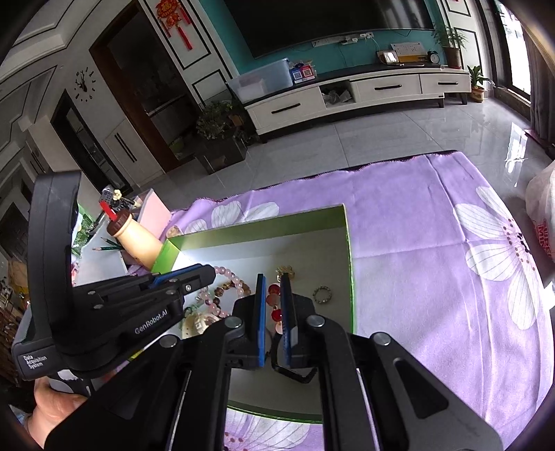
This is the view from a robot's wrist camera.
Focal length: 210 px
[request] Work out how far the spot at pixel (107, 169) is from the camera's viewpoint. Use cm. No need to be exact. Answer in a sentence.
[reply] The distance between the lens and the spot at pixel (107, 169) is 269 cm.
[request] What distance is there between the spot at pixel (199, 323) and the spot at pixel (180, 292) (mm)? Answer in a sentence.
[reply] The segment joining the spot at pixel (199, 323) and the spot at pixel (180, 292) has a length of 108 mm.
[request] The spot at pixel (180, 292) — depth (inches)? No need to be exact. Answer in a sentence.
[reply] The spot at pixel (180, 292) has a depth from the camera of 5 in.
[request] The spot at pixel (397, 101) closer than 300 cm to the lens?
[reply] yes
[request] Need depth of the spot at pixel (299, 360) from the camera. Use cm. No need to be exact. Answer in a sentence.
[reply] From where the picture was taken, the spot at pixel (299, 360) is about 7 cm away.
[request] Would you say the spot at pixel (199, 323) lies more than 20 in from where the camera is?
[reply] no
